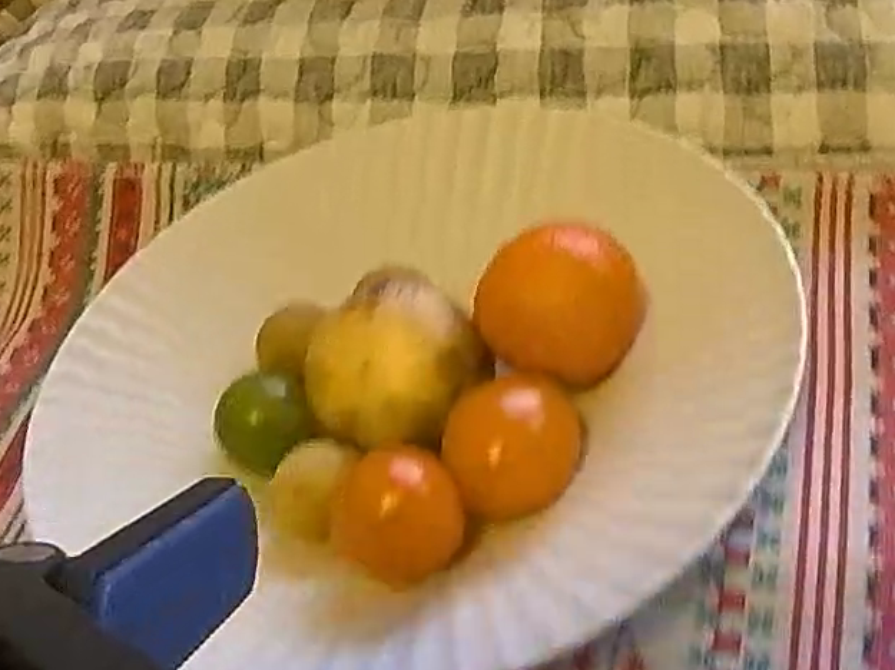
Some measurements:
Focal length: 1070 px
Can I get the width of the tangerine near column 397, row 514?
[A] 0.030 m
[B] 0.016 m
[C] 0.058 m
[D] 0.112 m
[A]
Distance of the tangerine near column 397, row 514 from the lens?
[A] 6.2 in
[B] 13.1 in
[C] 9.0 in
[C]
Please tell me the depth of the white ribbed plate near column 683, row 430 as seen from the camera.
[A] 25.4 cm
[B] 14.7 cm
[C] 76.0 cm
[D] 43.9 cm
[A]
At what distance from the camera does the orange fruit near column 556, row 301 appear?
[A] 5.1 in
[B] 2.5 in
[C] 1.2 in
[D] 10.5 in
[D]
